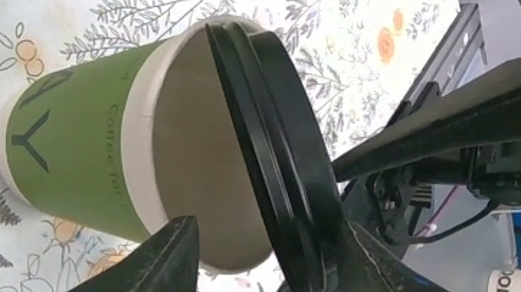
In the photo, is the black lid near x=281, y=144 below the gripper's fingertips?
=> No
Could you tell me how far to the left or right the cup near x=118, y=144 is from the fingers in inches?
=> Left by 1.7 in
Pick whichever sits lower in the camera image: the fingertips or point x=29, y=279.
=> Point x=29, y=279
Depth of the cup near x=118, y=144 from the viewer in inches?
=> Roughly 6.5 in
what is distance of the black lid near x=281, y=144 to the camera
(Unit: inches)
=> Roughly 5.4 in
